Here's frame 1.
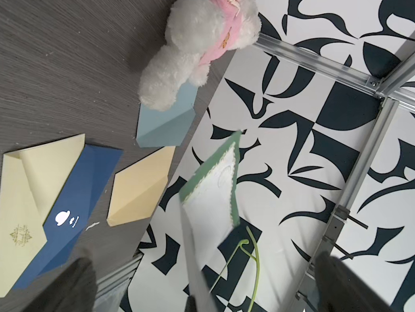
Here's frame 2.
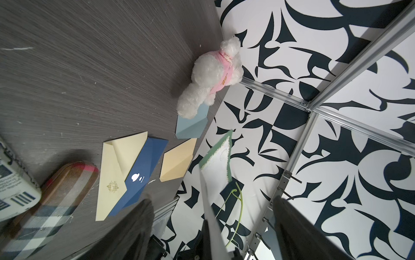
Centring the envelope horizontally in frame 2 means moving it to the right.
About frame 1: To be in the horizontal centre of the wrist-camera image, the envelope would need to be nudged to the right.
